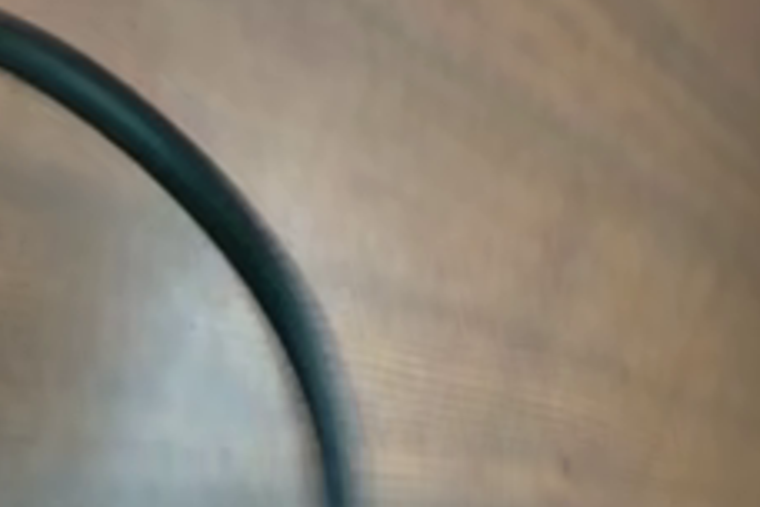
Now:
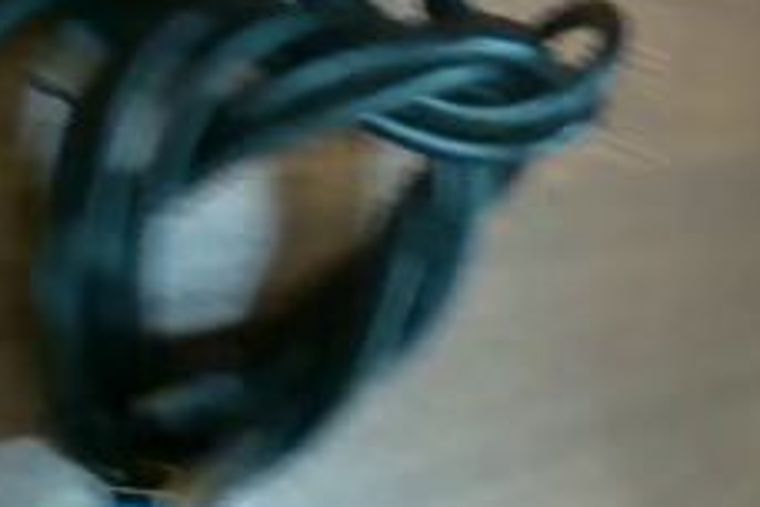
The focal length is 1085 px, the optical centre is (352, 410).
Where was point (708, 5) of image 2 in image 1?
[676, 391]
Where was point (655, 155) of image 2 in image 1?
[612, 501]
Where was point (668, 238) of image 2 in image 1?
out of view
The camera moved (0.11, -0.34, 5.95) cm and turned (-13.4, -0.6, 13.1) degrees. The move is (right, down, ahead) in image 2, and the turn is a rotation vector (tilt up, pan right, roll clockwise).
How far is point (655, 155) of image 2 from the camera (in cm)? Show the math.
Match in image 1: (612, 501)
Lens distortion: small
With the camera's turn undone = (612, 501) rotated by (13.4, 0.6, -13.1) degrees = (613, 184)
Disparity in x = 613 − 655 = -42 px
Pixels from centre = 613 − 352 = 261 px
Depth = (focal length × move right − pixels from centre × move ahead) / disparity = (1085 × 0.11 − 261 × 5.95) / (-42) = (119.35 − 1552.95) / (-42) = -1433.6 / (-42) = 34.1 cm
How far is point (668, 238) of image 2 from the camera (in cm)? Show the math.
Match in image 1: out of view, so can't triangulate
Depth ≈ 35.7 cm
